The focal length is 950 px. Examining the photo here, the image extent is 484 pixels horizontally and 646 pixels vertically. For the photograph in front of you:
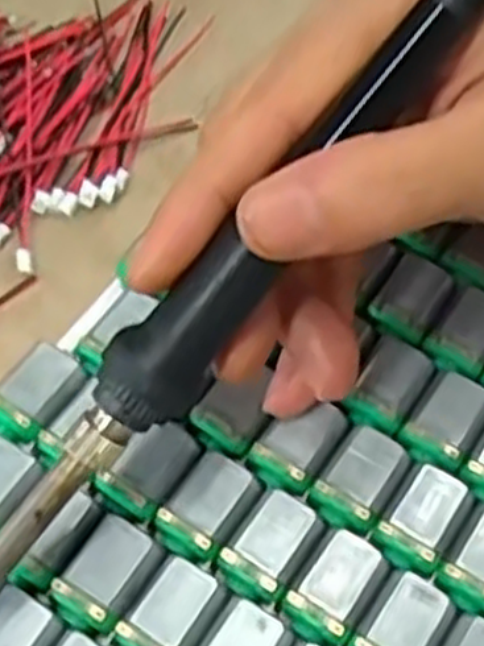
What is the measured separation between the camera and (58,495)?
218 mm

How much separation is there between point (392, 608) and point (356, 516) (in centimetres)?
2.4

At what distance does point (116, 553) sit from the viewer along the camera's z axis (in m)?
0.245

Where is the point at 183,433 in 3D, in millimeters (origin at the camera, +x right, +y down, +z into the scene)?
(-15, 29, 259)

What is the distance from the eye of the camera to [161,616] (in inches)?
9.35

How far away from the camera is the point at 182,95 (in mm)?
326

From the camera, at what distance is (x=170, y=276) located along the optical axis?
207 millimetres

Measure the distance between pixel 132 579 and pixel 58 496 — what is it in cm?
3.7

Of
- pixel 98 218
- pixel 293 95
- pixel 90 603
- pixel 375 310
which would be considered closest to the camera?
pixel 293 95

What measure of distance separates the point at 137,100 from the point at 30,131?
3.9 centimetres

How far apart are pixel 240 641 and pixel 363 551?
0.036 meters

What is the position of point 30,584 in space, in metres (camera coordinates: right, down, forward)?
(-0.051, 0.064, 0.244)

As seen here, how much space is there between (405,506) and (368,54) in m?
0.115

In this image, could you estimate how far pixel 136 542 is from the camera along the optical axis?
246 millimetres

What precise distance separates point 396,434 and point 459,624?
2.02 inches

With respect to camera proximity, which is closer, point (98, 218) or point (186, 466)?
point (186, 466)

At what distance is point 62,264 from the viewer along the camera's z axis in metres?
0.302

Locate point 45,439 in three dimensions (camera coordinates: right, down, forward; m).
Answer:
(-0.051, 0.031, 0.260)

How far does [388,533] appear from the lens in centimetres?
24.2

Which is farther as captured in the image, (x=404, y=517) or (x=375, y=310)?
(x=375, y=310)

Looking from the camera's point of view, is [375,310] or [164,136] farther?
[164,136]

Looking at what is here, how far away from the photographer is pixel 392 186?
190mm

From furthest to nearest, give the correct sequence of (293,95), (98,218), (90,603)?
(98,218), (90,603), (293,95)
